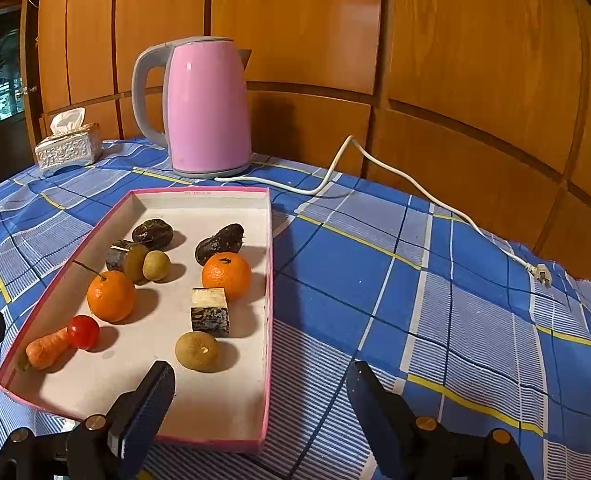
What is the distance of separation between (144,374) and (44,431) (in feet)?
0.324

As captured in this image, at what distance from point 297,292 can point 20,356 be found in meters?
0.240

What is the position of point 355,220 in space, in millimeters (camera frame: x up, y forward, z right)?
(27, 382, 80)

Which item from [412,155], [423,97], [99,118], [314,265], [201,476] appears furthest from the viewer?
[99,118]

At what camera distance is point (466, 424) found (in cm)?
15.5

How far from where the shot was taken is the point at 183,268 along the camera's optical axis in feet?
0.831

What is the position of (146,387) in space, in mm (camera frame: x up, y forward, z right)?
(-48, 76, -49)

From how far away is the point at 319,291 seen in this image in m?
0.259

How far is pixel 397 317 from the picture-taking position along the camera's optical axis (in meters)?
0.246

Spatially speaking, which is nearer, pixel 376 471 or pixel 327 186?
pixel 376 471

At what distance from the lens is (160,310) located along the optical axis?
0.206 metres

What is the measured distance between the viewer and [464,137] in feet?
1.391

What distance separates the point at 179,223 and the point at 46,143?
56.8cm

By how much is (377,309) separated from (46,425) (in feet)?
0.962

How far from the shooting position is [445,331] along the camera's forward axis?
236 millimetres

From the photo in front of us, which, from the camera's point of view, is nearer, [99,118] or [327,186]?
[327,186]

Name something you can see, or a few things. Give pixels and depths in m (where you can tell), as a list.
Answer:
- tissue box (68, 149): 0.532 m
- red round fruit (83, 331): 0.154 m
- pink kettle (210, 110): 0.400 m
- loose plug (542, 275)
- carrot (47, 348): 0.136 m
- pink-rimmed white tray (269, 287): 0.207 m

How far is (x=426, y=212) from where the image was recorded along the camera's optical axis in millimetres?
434
